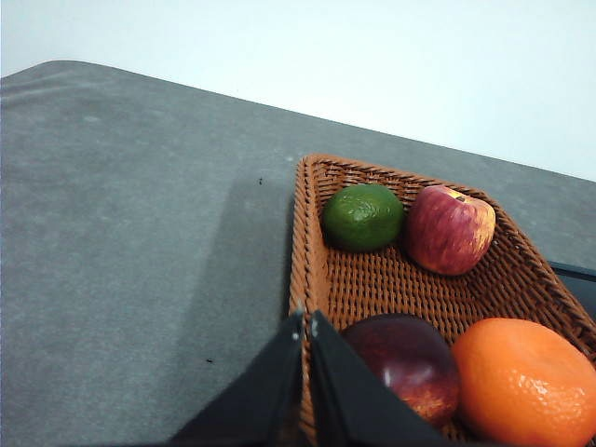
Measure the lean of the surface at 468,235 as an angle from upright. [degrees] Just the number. 22
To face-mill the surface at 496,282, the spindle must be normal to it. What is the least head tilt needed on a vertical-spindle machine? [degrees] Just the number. 65
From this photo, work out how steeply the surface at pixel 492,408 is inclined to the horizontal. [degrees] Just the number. 77
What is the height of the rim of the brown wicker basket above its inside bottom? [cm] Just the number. 5.3
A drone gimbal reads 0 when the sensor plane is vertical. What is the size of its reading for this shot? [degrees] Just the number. 31
